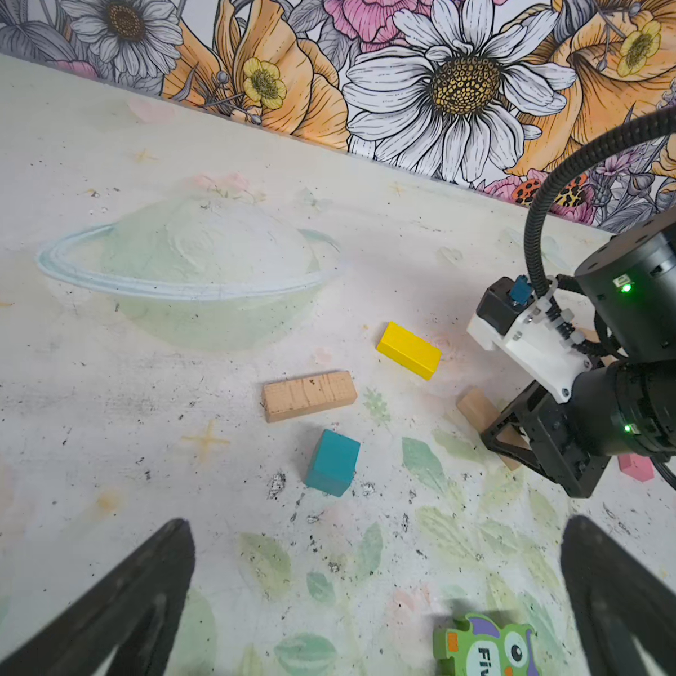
A list of the two items meant to run from right to left was accidentally written left to right. Which item heads that mistaken list, the plain tan bar seen at (x=476, y=407) or the teal cube seen at (x=332, y=462)? Answer: The teal cube.
To line the owl block seen at (x=485, y=646) up horizontally with the teal cube seen at (x=332, y=462) in the image, which way should it not slide, left or right? Answer: Right.
Want the plain tan bar seen at (x=476, y=407) closer to the image centre? Push it from which side, left or right? Answer: Right.
